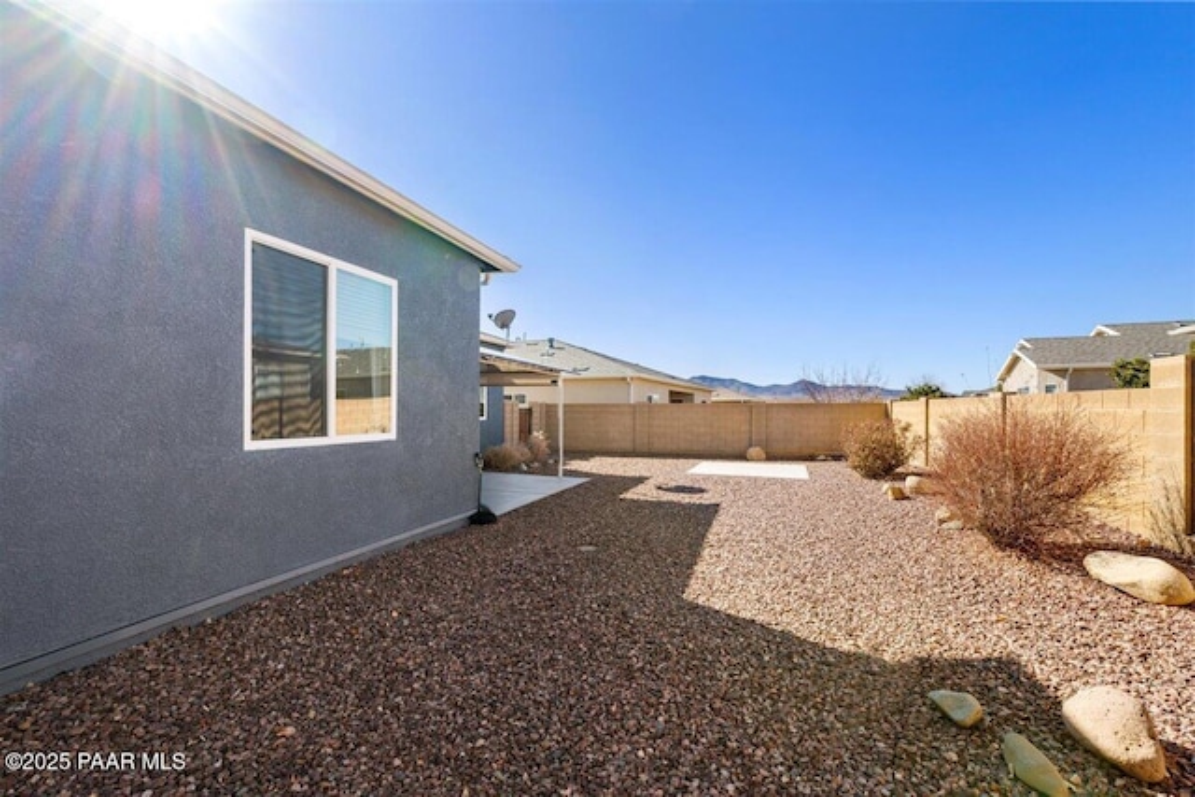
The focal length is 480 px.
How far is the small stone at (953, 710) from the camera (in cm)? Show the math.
Opposite edges: (936, 689), (973, 726)
True size ≈ 29.4 cm
Apparent size = √((973 - 936)² + (726 - 689)²) = 52 px
Distance = focal length · true size / apparent size = 480 · 29.4 / 52 = 271.4 cm
